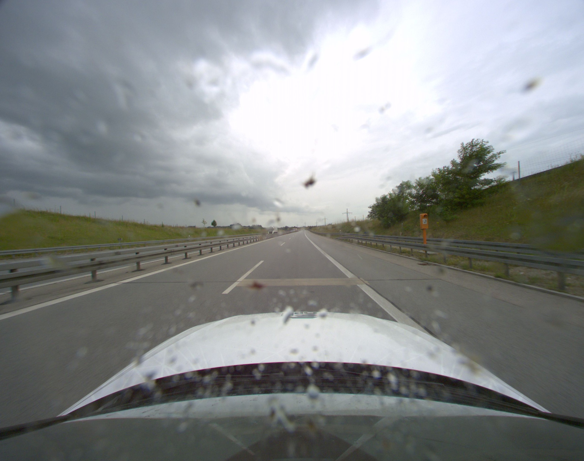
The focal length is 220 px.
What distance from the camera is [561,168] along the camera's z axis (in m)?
13.5

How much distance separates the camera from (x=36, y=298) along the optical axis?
535 centimetres

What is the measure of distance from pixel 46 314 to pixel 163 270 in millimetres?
4811

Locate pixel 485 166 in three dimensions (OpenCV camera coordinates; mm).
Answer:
(13563, -4424, 15631)

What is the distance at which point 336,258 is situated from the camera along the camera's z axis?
11.8m

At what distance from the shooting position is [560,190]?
37.2 feet

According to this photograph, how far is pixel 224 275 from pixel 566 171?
1994cm

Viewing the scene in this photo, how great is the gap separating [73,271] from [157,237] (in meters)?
34.2

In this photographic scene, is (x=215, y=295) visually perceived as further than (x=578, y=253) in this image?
No

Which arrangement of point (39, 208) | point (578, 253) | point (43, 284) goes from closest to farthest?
point (578, 253)
point (43, 284)
point (39, 208)

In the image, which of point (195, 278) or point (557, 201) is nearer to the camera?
point (195, 278)

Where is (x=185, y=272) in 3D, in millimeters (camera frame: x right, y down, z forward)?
(-4187, 1618, 8252)

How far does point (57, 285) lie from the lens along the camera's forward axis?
7212mm

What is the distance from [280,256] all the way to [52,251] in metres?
21.6

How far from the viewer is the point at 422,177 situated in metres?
21.8

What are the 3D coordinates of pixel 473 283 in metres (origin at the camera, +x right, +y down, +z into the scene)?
(4.82, 1.46, 5.96)

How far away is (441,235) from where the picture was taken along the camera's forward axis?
1462 cm

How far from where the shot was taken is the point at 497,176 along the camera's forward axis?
1599 centimetres

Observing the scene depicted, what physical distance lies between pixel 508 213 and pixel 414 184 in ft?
38.5

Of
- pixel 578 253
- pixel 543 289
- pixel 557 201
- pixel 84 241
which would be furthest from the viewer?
pixel 84 241

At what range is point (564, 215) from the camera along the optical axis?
920 centimetres

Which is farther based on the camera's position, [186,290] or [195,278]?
[195,278]

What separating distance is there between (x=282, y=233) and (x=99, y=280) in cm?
7101
